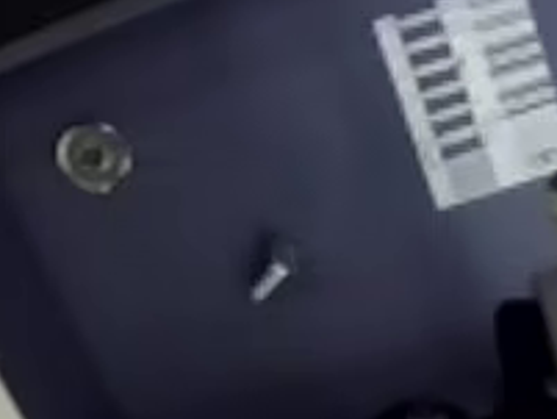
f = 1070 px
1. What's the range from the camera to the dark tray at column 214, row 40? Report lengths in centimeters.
Its depth is about 25cm.
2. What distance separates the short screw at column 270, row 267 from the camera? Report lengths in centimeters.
27cm, roughly.
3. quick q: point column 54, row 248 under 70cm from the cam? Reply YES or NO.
YES
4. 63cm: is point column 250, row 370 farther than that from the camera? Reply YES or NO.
NO
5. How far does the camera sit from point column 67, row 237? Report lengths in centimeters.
It's about 27cm away.
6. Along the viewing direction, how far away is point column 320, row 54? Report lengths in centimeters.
It's 25cm away.
